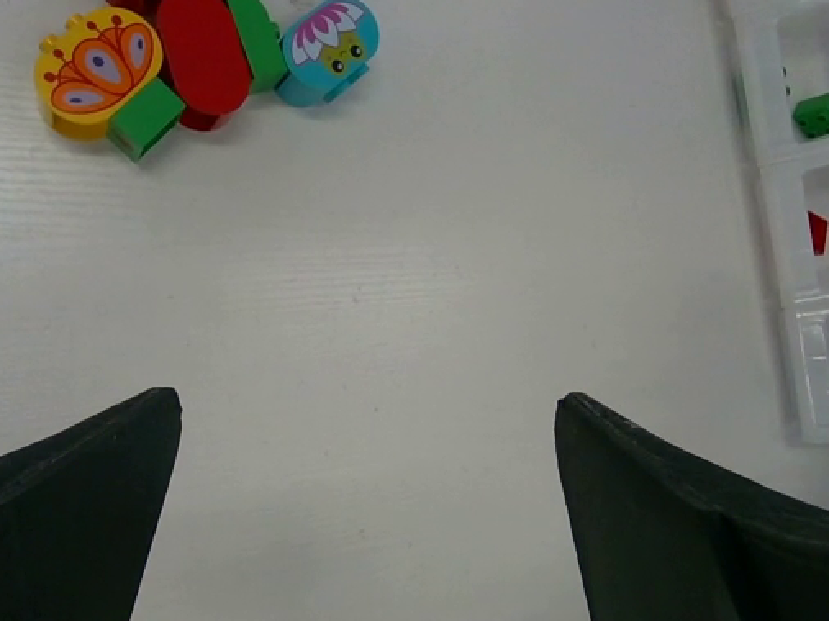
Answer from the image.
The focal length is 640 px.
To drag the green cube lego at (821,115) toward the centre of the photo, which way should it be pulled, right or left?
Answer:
Left.
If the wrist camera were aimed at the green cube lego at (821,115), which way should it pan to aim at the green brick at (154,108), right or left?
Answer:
Left.
